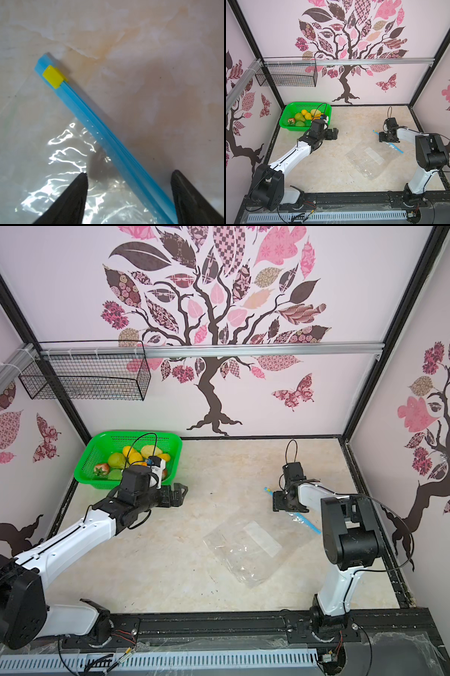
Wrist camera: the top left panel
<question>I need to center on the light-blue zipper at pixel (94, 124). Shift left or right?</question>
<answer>left</answer>
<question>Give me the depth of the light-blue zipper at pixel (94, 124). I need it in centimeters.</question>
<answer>9.8</answer>
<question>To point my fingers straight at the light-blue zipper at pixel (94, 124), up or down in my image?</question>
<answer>up</answer>
